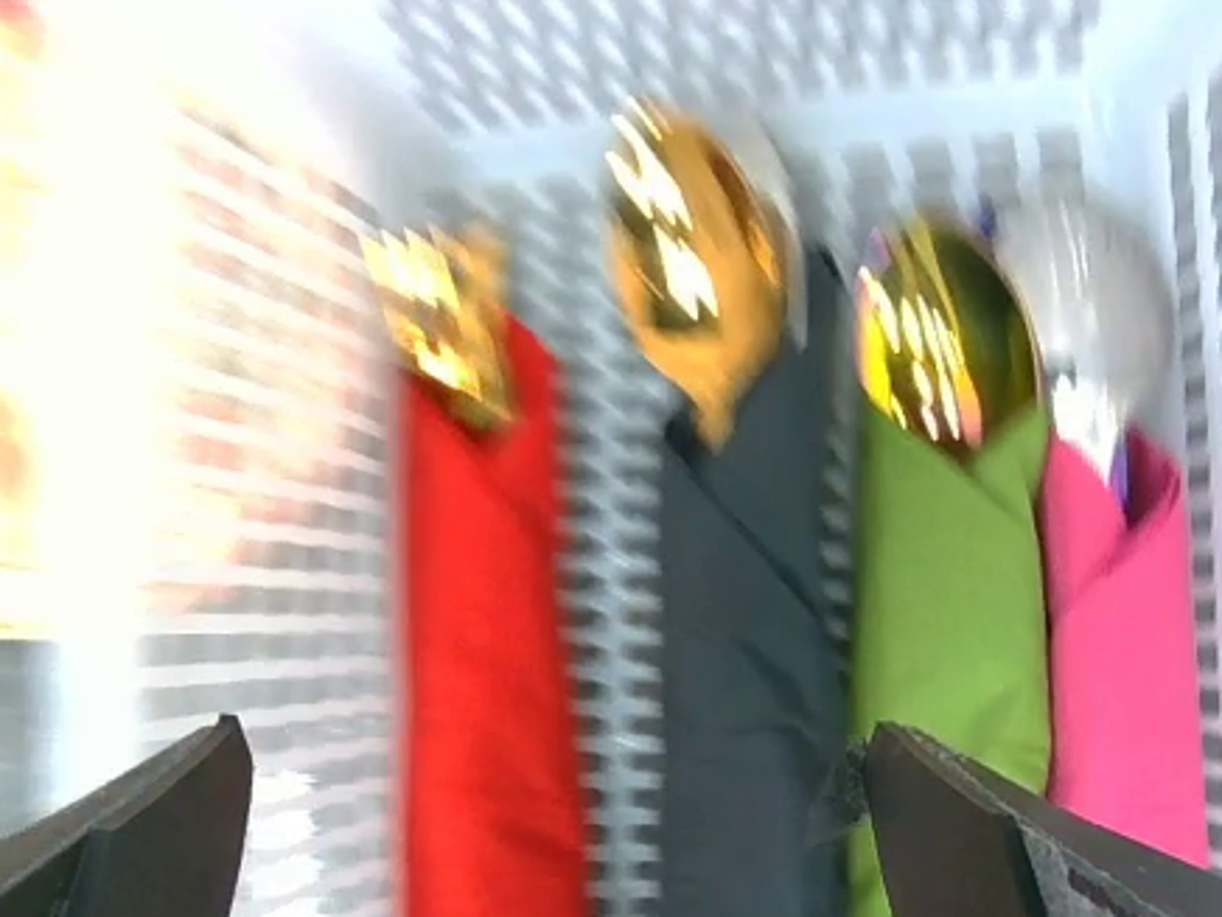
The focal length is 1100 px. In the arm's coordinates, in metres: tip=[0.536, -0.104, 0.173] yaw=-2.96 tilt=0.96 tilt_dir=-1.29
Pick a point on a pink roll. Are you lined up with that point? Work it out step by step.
Pink roll: at (1125, 657)
Where the gripper would land, going straight down: (641, 729)
Offset right in the image ~ 0.112 m
Offset up in the image ~ 0.016 m
Image right, in the arm's axes = (cos(yaw), sin(yaw)) = (cos(-2.96), sin(-2.96)) = (-0.984, -0.181)
Image up, in the arm's axes = (-sin(yaw), cos(yaw)) = (0.181, -0.984)
Move = offset right * image right + offset up * image up = 0.112 * (-0.984, -0.181) + 0.016 * (0.181, -0.984) = (-0.107, -0.036) m
New position = tip + move = (0.536, -0.104) + (-0.107, -0.036) = (0.429, -0.140) m
Distance to move = sqrt((-0.107)**2 + (-0.036)**2) = 0.113 m
Lined up (within 0.02 m)? 0.113 >= 0.02, so no
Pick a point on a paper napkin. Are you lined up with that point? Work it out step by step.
Paper napkin: at (755, 741)
Where the gripper would land, going straight down: (641, 729)
Offset right in the image ~ 0.028 m
Offset up in the image ~ -0.002 m
Image right, in the arm's axes = (cos(yaw), sin(yaw)) = (cos(-2.96), sin(-2.96)) = (-0.984, -0.181)
Image up, in the arm's axes = (-sin(yaw), cos(yaw)) = (0.181, -0.984)
Move = offset right * image right + offset up * image up = 0.028 * (-0.984, -0.181) + (-0.002) * (0.181, -0.984) = (-0.028, -0.003) m
New position = tip + move = (0.536, -0.104) + (-0.028, -0.003) = (0.508, -0.107) m
Distance to move = sqrt((-0.028)**2 + (-0.003)**2) = 0.028 m
Lined up (within 0.02 m)? 0.028 >= 0.02, so no
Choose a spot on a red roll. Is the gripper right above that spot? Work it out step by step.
Red roll: at (489, 769)
Where the gripper would land, going straight down: (641, 729)
Offset right in the image ~ -0.036 m
Offset up in the image ~ -0.010 m
Image right, in the arm's axes = (cos(yaw), sin(yaw)) = (cos(-2.96), sin(-2.96)) = (-0.984, -0.181)
Image up, in the arm's axes = (-sin(yaw), cos(yaw)) = (0.181, -0.984)
Move = offset right * image right + offset up * image up = -0.036 * (-0.984, -0.181) + (-0.010) * (0.181, -0.984) = (0.034, 0.016) m
New position = tip + move = (0.536, -0.104) + (0.034, 0.016) = (0.570, -0.088) m
Distance to move = sqrt(0.034**2 + 0.016**2) = 0.038 m
Lined up (within 0.02 m)? 0.038 >= 0.02, so no
